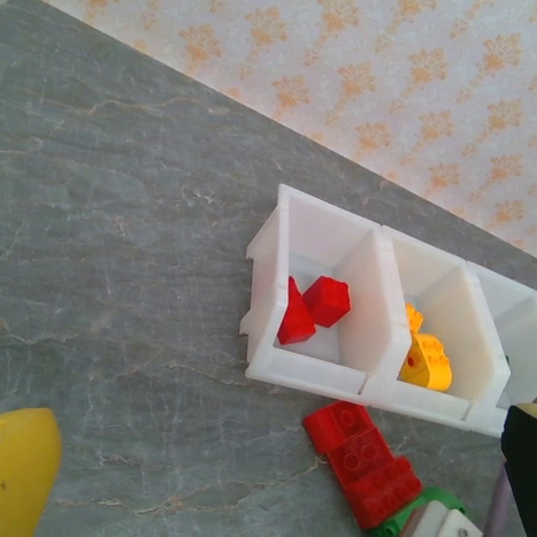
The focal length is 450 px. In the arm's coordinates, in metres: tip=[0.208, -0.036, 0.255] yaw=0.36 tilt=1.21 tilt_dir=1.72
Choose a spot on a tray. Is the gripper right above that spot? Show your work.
Tray: at (307, 370)
Where the gripper would land: below the picture
Offset right in the picture ≈ 0.140 m
Offset up in the picture ≈ 0.140 m
Picture right, in the arm's axes = (cos(yaw), sin(yaw)) = (cos(0.36), sin(0.36)) = (0.936, 0.352)
Picture up, in the arm's axes = (-sin(yaw), cos(yaw)) = (-0.352, 0.936)
Move = offset right × picture right + offset up × picture up = 0.140 × (0.936, 0.352) + 0.140 × (-0.352, 0.936) = (0.082, 0.180) m
Goal = tip + move = (0.208, -0.036) + (0.082, 0.180) = (0.290, 0.144) m
Length of the move = √(0.082² + 0.180²) = 0.198 m
Lined up (within 0.02 m)? 0.198 ≥ 0.02, so no
